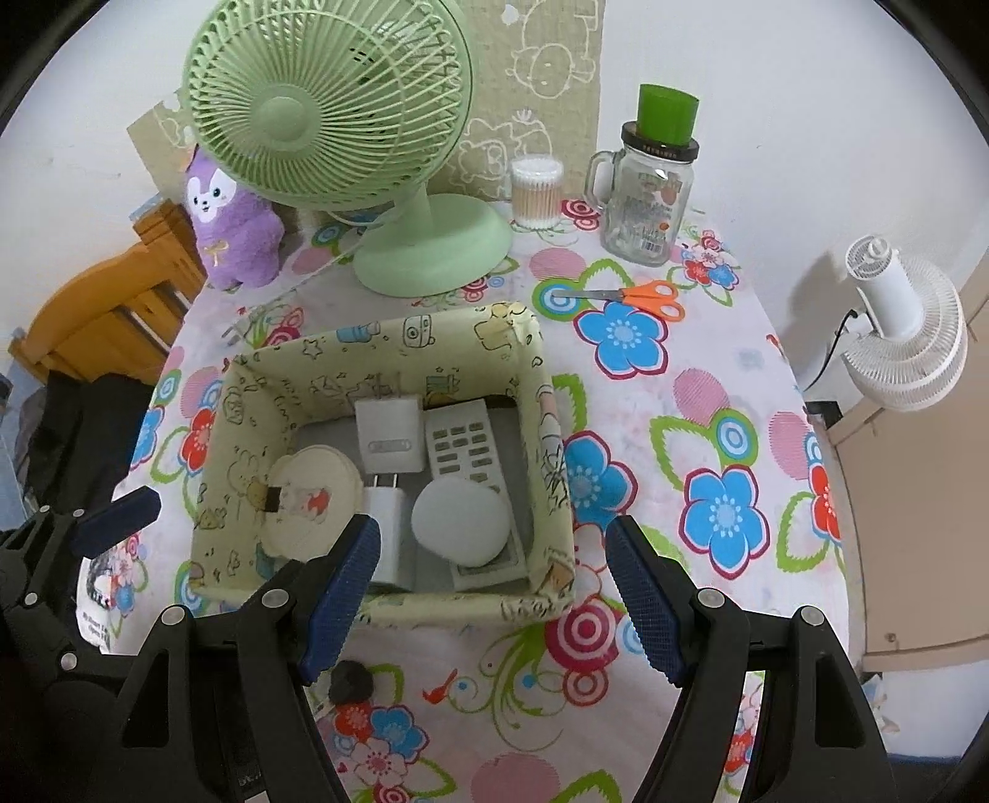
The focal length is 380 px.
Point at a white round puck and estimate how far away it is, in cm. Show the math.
Pixel: (461, 522)
Edges: (417, 498), (506, 542)
Size in pixels = sqrt((506 - 417)^2 + (542 - 498)^2) = 99 px
Physical size: about 5.4 cm
Depth = focal length * physical size / size in pixels = 380 * 5.4 / 99 = 20.7 cm
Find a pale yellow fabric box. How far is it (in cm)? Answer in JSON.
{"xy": [241, 396], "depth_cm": 20.6}
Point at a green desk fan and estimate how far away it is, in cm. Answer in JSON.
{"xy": [347, 136], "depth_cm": 16.5}
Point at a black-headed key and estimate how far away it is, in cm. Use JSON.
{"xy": [351, 681], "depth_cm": 19.6}
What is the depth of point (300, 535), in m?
0.195
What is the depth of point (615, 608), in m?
0.213
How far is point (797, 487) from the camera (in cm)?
23.3
